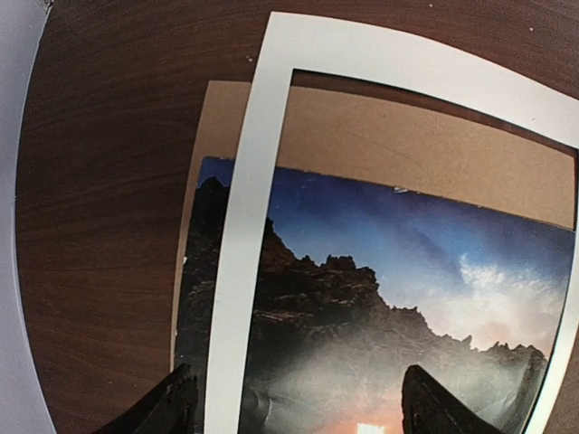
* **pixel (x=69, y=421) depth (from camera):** 7.6 in
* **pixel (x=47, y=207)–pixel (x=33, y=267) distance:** 2.2 in
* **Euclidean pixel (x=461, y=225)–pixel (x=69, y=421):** 14.9 in
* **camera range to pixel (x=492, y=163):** 7.3 in
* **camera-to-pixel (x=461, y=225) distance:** 7.3 in
